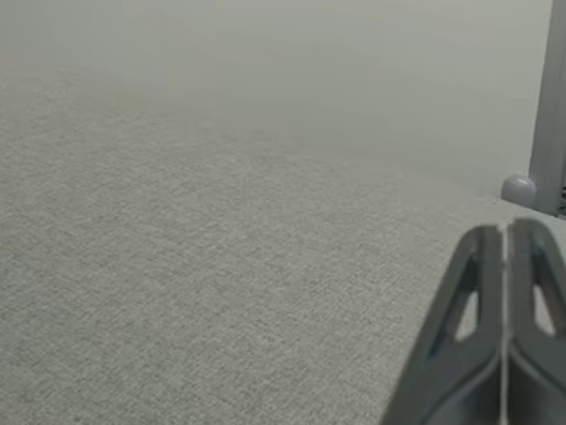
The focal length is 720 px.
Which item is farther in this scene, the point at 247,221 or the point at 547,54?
the point at 547,54

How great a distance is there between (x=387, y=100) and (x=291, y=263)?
462 millimetres

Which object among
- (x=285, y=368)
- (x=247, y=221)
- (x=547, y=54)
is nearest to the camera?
(x=285, y=368)

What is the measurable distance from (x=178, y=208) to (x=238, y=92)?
1.769 feet

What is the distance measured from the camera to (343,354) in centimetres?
29.9

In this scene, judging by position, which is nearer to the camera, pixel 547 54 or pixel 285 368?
pixel 285 368

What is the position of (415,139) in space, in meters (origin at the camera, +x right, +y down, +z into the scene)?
(0.140, -0.080, 0.781)

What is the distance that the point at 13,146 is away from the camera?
47.9cm

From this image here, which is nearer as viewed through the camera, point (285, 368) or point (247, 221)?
point (285, 368)

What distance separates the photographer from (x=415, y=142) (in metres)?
0.783

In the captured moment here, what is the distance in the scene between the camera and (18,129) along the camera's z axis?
506 millimetres

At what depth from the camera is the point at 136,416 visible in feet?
0.918

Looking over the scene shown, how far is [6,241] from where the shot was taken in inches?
15.09

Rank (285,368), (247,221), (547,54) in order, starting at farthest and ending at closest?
(547,54)
(247,221)
(285,368)

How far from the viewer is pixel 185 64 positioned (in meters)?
0.972

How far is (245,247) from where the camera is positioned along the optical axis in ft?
1.218

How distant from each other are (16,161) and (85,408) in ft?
0.700

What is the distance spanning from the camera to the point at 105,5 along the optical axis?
1.025 meters

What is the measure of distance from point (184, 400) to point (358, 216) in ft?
0.500

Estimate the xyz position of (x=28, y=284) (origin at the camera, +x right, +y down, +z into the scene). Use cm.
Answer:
(-10.5, 3.0, 35.3)

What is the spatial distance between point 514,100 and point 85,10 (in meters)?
0.628

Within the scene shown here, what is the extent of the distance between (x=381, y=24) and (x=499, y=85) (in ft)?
0.476

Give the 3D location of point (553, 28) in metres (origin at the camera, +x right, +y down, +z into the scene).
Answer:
(0.243, -0.171, 0.623)
